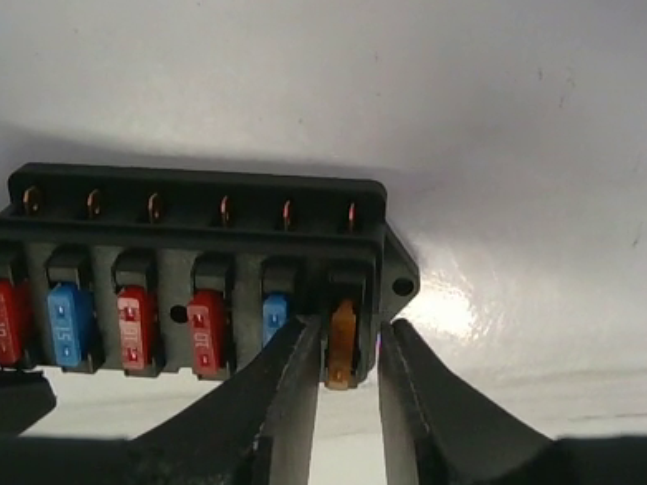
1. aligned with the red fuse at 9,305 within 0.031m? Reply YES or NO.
NO
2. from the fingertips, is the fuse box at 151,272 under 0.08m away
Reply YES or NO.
YES
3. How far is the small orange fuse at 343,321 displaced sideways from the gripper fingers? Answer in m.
right: 0.002
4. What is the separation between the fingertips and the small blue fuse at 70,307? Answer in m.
0.059
